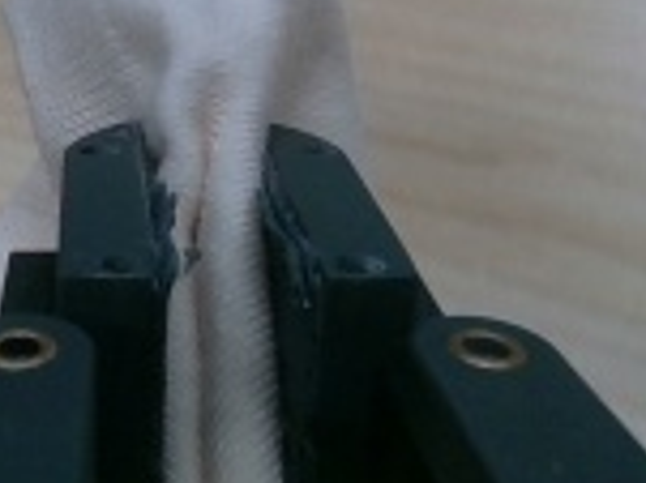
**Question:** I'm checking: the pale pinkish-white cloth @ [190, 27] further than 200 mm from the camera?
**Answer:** No

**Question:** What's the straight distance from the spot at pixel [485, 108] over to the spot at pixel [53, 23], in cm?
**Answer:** 11.6

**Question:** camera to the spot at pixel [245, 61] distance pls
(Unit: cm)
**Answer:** 10.9

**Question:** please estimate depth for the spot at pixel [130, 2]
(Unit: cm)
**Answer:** 11.8

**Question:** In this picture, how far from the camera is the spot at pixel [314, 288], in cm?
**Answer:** 8.0

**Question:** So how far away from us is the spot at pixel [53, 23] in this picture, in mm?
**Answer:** 127

